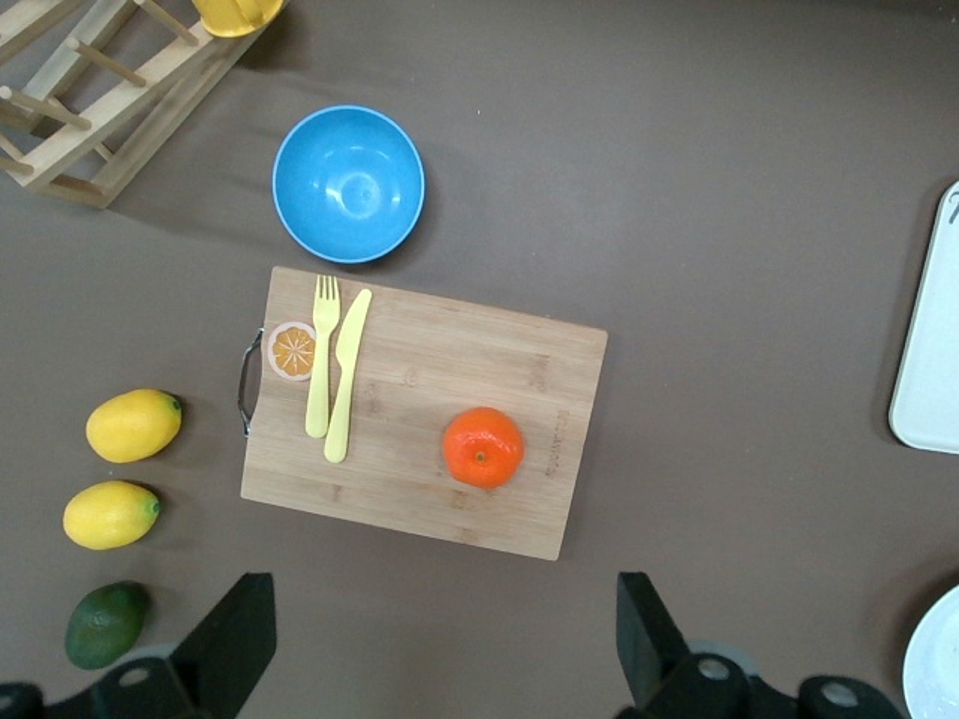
distance gripper fingertips→the orange at pixel (x=484, y=448), in millimetres? A rough figure will do.
356 mm.
